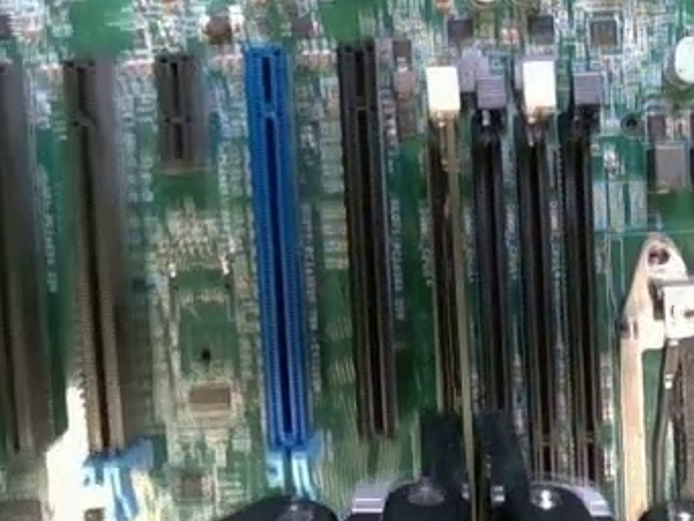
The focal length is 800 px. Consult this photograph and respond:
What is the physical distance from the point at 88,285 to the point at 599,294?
119 millimetres

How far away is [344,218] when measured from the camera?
0.19 m

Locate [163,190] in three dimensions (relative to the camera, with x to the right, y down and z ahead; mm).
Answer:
(-43, -17, 191)

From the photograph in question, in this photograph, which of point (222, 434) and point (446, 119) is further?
point (222, 434)

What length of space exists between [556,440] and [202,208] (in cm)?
10.0

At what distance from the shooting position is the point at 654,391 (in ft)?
0.61

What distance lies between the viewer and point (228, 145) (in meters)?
0.19

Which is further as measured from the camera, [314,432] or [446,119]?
[314,432]

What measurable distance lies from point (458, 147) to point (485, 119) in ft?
0.04

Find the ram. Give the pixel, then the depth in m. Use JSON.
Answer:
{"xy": [463, 359], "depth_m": 0.188}

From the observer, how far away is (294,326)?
18.5cm

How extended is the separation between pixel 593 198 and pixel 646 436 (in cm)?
5.8

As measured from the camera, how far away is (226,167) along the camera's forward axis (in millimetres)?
190

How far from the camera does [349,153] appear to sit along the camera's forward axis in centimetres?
18.4

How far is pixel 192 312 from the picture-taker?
19.3 cm

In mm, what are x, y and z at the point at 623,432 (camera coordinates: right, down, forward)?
(66, 41, 188)

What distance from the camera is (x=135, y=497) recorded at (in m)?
0.19
